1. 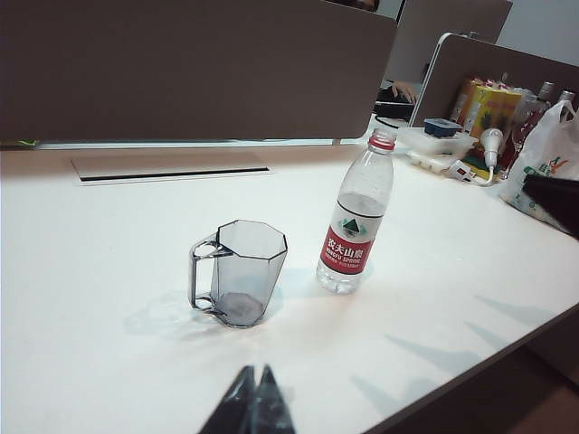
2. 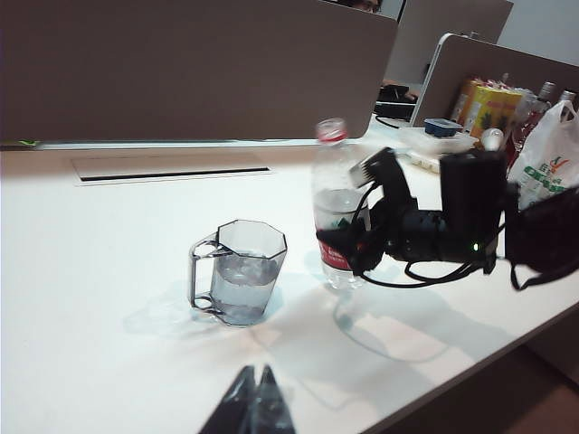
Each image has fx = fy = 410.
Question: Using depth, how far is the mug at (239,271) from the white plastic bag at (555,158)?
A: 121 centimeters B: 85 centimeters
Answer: B

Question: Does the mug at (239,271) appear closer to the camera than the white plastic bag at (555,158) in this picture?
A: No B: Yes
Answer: B

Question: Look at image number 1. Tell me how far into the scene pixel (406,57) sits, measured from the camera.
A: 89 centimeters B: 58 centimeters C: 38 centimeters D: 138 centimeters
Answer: D

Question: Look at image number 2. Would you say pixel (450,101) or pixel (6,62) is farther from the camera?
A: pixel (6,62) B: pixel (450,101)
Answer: B

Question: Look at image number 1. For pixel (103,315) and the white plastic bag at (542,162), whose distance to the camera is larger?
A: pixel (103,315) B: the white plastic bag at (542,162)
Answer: B

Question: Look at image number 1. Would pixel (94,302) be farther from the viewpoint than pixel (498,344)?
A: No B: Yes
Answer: A

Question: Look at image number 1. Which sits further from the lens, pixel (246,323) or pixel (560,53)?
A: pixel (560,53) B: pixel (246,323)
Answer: A

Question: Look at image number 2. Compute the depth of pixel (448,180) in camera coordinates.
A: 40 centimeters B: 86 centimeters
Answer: A

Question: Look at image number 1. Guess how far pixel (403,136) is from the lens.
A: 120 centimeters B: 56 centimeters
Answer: A

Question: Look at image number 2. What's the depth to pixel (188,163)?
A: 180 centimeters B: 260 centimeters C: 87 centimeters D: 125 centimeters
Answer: C

